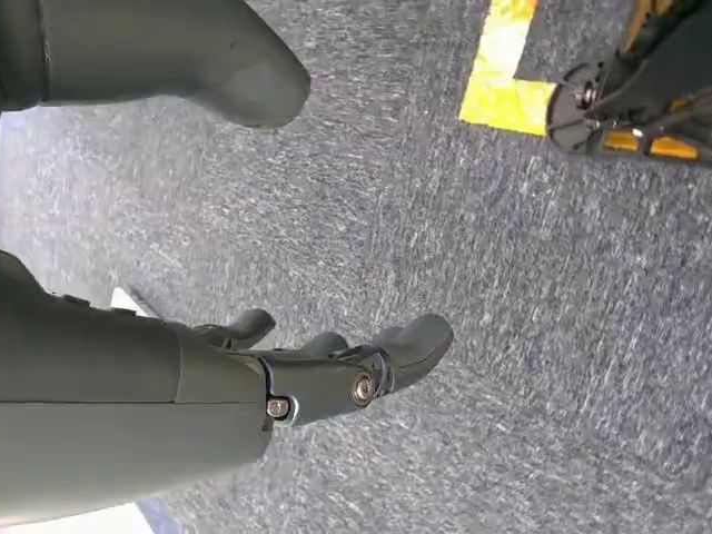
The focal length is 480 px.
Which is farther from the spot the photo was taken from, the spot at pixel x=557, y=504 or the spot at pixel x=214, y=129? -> the spot at pixel x=214, y=129
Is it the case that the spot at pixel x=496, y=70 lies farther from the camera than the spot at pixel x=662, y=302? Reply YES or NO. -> YES
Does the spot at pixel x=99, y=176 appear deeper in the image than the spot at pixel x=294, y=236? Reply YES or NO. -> YES
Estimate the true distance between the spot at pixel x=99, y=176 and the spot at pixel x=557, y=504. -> 149.2 cm
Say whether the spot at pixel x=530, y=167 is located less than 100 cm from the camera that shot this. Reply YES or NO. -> YES
